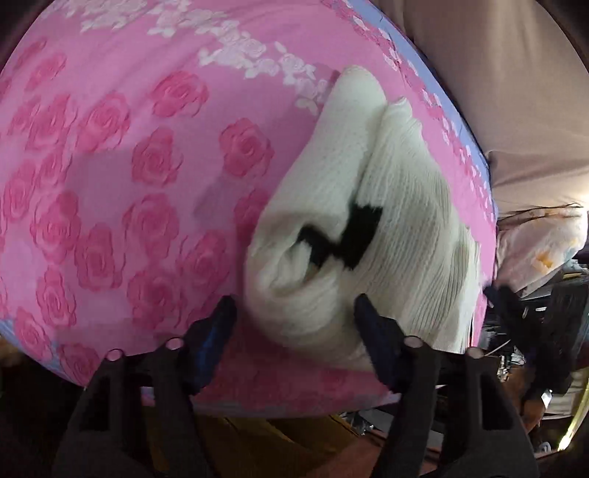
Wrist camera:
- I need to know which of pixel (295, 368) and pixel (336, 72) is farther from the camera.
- pixel (336, 72)
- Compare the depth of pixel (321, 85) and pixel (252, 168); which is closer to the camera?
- pixel (252, 168)
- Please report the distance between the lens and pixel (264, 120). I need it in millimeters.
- 129 millimeters
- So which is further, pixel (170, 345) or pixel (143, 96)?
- pixel (143, 96)
